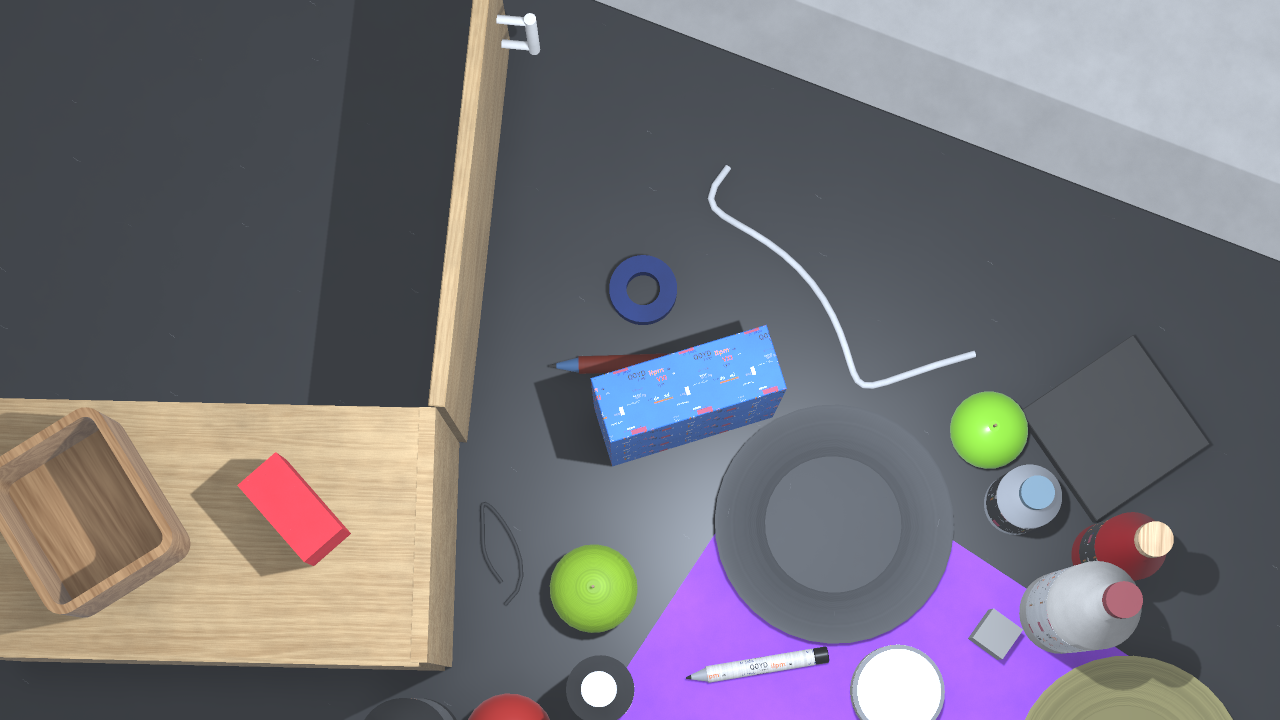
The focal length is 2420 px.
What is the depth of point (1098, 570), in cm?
207.1
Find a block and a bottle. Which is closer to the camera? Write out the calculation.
Block: pixel (995, 634), depth ≈ 223.6 cm
Bottle: pixel (600, 688), depth ≈ 203.2 cm
Comparison: 203.2 < 223.6
Answer: bottle
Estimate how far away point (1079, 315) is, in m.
2.312
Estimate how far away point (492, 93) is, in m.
2.193
